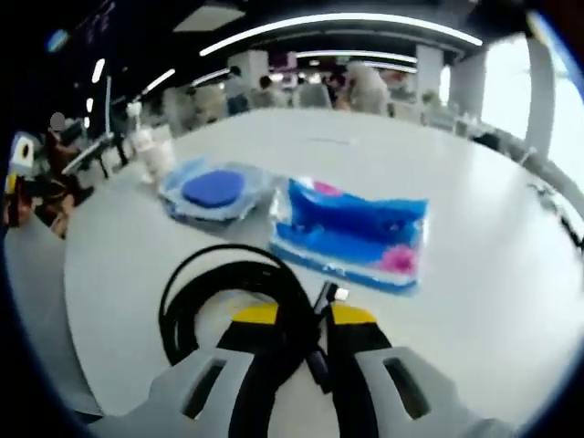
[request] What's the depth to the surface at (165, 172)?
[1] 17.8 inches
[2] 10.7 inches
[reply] 2
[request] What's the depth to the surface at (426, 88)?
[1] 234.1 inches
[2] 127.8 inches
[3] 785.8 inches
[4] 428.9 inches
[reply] 2
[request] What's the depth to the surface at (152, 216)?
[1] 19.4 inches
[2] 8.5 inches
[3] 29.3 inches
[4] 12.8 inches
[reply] 2
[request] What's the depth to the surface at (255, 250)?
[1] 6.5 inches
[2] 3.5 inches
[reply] 1
